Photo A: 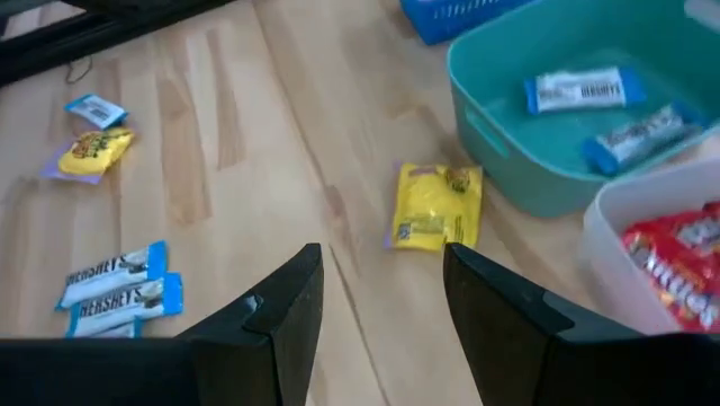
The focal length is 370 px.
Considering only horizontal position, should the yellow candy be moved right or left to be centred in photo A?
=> right
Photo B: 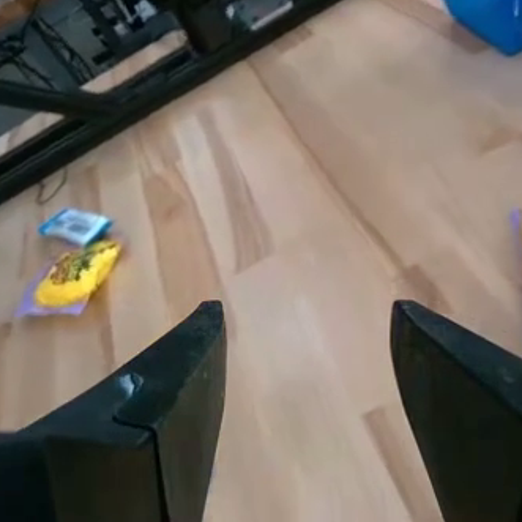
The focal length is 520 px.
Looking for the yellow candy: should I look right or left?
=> left
